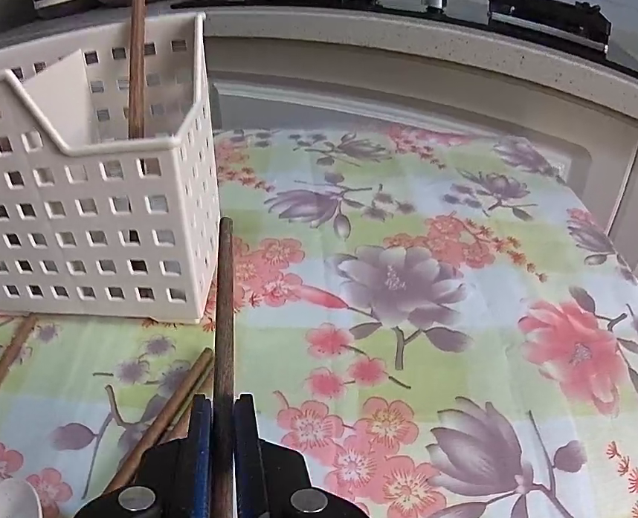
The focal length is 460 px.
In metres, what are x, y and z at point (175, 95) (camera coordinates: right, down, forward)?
(-0.074, -0.090, 0.229)

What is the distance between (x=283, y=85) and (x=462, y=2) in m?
0.469

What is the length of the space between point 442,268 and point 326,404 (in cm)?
12.7

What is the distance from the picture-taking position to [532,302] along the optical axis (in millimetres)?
267

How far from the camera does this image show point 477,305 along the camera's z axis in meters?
0.262

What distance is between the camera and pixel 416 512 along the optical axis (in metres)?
0.163

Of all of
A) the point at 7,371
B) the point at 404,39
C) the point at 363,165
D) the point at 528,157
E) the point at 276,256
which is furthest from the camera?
the point at 404,39

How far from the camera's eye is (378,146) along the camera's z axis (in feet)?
1.410

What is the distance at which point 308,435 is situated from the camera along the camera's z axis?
189mm

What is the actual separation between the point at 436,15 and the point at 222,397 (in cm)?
62.3

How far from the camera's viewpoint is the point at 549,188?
39.2cm

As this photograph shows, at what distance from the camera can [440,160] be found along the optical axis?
41.3cm

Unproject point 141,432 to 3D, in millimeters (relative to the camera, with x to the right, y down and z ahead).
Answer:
(-77, 78, 183)

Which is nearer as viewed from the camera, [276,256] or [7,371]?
[7,371]

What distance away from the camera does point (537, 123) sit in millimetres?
533

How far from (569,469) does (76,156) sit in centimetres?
26.2

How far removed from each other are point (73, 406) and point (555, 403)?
24.3 centimetres

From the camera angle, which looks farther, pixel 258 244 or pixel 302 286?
pixel 258 244

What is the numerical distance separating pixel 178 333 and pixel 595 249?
31.4cm

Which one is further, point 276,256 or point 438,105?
point 438,105

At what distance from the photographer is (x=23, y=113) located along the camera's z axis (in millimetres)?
154

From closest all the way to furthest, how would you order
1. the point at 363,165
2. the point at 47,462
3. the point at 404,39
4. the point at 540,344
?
the point at 47,462 < the point at 540,344 < the point at 363,165 < the point at 404,39

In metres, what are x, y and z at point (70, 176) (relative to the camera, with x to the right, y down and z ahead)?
(-0.106, -0.038, 0.177)
